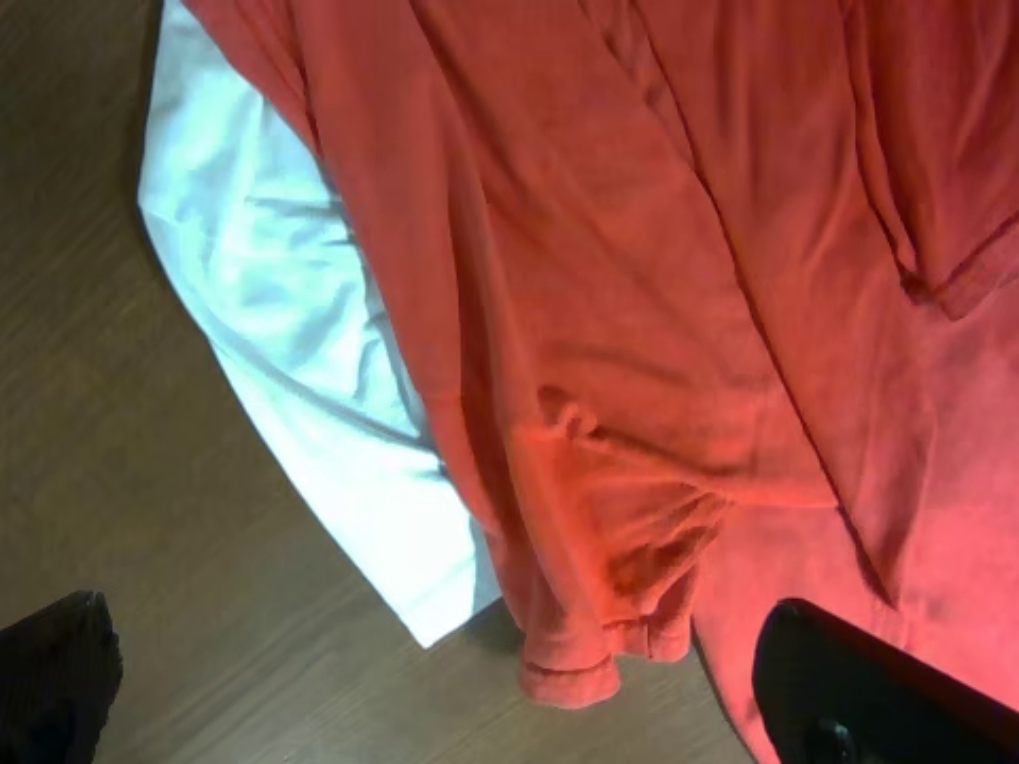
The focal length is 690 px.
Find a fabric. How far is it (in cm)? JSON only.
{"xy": [240, 209], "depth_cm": 25.8}
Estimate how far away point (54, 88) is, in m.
0.256
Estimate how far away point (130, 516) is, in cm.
29.6
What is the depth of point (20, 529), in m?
0.299
